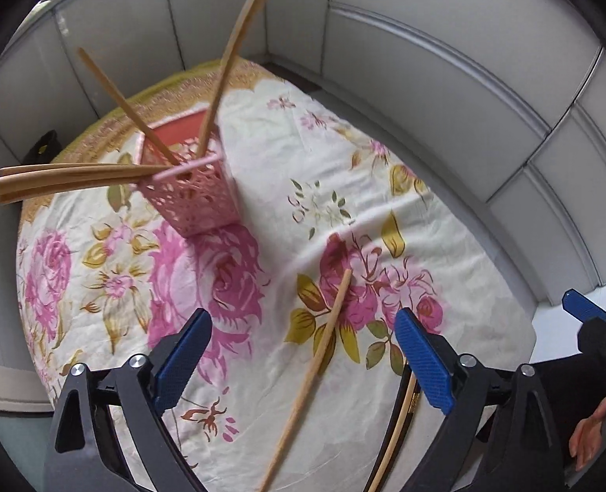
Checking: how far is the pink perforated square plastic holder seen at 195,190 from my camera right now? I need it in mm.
From the viewpoint of this photo, the pink perforated square plastic holder seen at 195,190 is 178 millimetres away.

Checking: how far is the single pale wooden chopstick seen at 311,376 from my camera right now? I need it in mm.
From the viewpoint of this photo, the single pale wooden chopstick seen at 311,376 is 184 millimetres away.

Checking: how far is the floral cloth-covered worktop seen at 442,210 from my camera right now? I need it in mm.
From the viewpoint of this photo, the floral cloth-covered worktop seen at 442,210 is 257 millimetres away.

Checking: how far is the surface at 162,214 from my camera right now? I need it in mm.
From the viewpoint of this photo, the surface at 162,214 is 186 millimetres away.

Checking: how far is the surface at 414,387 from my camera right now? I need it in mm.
From the viewpoint of this photo, the surface at 414,387 is 176 millimetres away.

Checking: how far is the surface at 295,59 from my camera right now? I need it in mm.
From the viewpoint of this photo, the surface at 295,59 is 790 millimetres away.

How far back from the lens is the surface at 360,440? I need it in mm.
In this image, the depth of the surface at 360,440 is roughly 159 millimetres.

